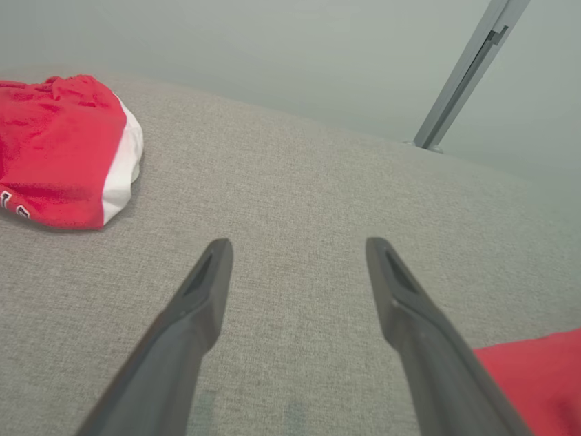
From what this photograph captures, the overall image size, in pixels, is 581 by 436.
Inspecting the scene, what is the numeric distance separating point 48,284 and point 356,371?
181 millimetres

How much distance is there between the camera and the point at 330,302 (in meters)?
0.219

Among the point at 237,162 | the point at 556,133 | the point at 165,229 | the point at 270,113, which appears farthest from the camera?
the point at 556,133

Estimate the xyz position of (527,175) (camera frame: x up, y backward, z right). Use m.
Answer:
(0.103, -0.784, 0.578)

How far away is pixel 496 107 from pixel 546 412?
671mm

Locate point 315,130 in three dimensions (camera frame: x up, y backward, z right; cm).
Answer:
(10.4, -40.1, 3.0)

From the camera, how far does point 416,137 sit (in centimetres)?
73.4

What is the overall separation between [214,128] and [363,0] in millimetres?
399

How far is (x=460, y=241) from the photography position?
294 millimetres

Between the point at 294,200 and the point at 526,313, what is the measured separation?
0.205 metres

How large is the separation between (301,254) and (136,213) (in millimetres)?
117

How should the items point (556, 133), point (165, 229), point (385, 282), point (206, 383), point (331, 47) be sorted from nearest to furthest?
point (385, 282) → point (206, 383) → point (165, 229) → point (331, 47) → point (556, 133)

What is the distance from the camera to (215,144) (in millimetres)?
320

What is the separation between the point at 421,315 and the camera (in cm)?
7.2

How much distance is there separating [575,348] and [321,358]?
0.615 ft

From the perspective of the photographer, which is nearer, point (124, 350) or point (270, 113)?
point (124, 350)

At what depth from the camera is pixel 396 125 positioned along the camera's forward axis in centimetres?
71.3

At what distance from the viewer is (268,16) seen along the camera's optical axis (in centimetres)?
57.8

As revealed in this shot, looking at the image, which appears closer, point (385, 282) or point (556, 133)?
point (385, 282)

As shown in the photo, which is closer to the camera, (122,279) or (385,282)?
(385,282)

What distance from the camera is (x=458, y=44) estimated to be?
1.960 feet

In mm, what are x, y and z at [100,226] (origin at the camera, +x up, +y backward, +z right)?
(-6, -216, -119)

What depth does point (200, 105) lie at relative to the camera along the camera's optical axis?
382mm
